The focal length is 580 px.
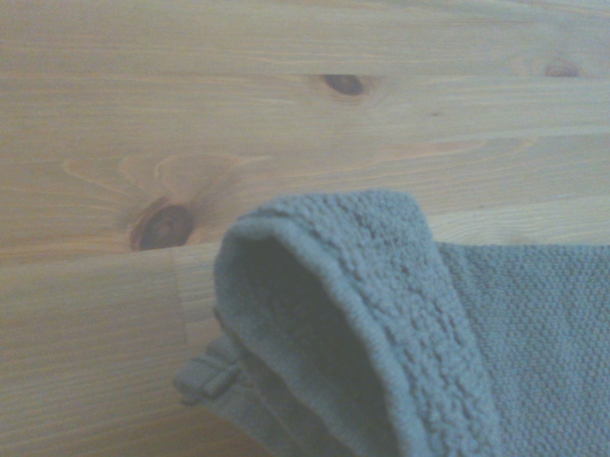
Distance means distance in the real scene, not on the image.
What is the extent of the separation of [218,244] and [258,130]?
0.069m

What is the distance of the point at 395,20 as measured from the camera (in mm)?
371

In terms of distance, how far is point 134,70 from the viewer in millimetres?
287

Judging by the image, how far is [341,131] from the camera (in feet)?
1.067

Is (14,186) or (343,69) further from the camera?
(343,69)

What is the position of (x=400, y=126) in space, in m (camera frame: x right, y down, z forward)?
(0.059, -0.065, 0.344)

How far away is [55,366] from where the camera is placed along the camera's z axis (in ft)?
0.758

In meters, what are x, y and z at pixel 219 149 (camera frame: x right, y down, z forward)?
(-0.042, -0.044, 0.291)

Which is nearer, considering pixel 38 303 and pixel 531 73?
pixel 38 303

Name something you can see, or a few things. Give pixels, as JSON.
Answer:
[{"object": "towel", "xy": [381, 324]}]

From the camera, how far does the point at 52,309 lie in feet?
0.778

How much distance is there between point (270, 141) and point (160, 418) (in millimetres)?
147

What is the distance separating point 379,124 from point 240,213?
10.8 centimetres

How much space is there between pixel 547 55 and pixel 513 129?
0.271 ft

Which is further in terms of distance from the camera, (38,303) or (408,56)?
(408,56)

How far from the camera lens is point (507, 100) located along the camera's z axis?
0.388 metres

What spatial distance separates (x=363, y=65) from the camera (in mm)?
348

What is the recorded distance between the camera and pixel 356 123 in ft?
1.088
